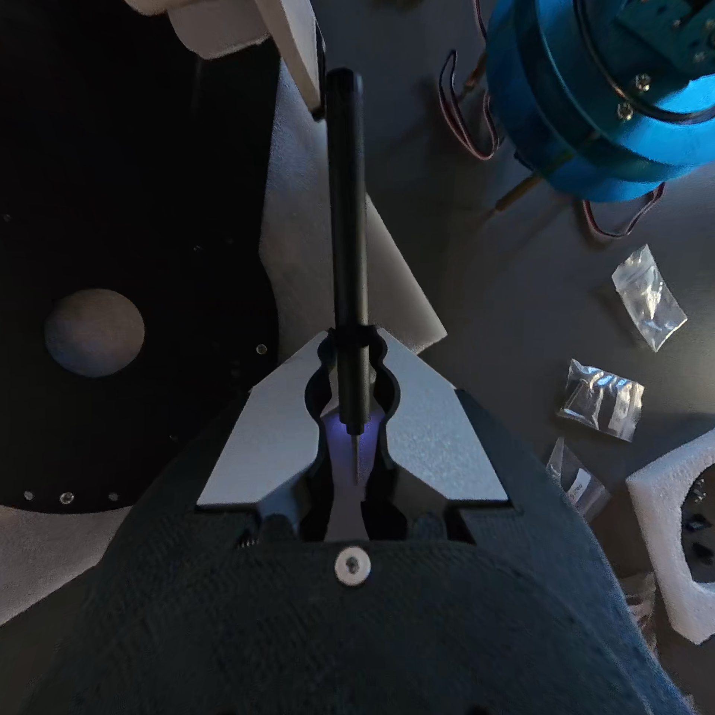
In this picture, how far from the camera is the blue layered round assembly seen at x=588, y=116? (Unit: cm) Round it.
11cm
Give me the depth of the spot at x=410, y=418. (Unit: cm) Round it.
8cm
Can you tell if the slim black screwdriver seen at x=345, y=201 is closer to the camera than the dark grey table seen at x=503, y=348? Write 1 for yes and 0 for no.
1
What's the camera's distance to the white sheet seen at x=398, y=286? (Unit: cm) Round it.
17cm
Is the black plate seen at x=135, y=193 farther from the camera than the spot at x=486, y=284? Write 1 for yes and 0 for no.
0
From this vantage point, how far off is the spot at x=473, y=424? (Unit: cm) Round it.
8cm
